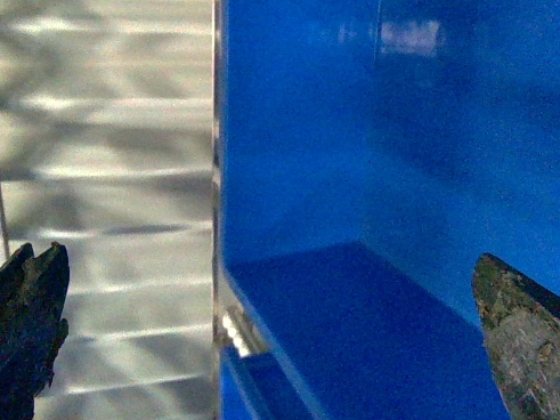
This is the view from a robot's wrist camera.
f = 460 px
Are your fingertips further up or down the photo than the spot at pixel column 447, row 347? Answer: up
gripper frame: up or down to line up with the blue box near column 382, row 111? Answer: down
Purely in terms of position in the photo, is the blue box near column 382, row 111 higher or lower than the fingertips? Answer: higher
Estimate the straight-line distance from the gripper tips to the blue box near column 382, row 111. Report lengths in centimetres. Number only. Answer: 42.6
